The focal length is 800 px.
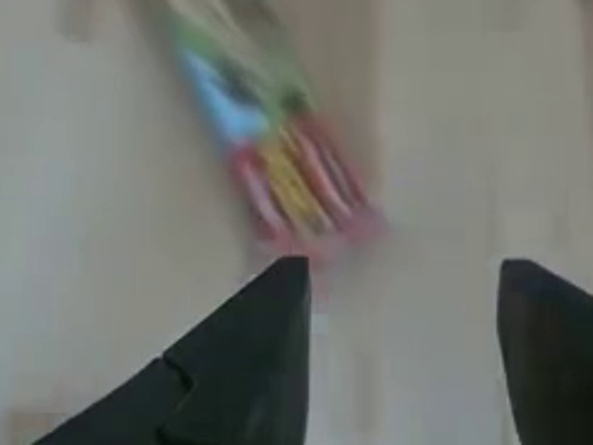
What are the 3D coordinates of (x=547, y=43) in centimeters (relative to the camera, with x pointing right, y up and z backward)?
(9.5, 6.8, -29.6)

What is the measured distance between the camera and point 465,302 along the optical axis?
239 mm

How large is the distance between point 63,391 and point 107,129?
70 millimetres

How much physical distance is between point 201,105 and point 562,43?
149 millimetres

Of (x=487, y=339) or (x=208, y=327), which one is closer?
(x=208, y=327)

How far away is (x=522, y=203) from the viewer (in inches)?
10.27

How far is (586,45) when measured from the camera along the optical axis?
303 mm

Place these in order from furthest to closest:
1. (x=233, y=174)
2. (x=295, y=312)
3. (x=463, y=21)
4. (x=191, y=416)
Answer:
(x=463, y=21)
(x=233, y=174)
(x=295, y=312)
(x=191, y=416)

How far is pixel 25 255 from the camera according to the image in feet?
0.653

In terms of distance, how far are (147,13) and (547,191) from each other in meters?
0.142

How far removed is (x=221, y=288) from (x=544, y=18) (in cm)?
17.2

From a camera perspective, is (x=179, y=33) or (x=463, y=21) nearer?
(x=179, y=33)

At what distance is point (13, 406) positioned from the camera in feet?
0.610

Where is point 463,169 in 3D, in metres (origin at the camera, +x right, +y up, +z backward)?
(0.054, 0.017, -0.258)

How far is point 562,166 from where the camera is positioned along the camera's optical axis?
0.274m

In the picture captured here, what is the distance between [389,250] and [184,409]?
0.568 feet

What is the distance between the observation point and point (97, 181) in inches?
8.36

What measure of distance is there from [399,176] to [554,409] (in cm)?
16.5

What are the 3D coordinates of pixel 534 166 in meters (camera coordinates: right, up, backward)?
(0.081, 0.019, -0.269)

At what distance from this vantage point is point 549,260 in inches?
10.11

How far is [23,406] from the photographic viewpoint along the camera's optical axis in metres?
0.187

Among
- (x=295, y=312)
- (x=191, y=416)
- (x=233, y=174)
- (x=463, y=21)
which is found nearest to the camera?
(x=191, y=416)

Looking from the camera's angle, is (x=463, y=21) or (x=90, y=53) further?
(x=463, y=21)
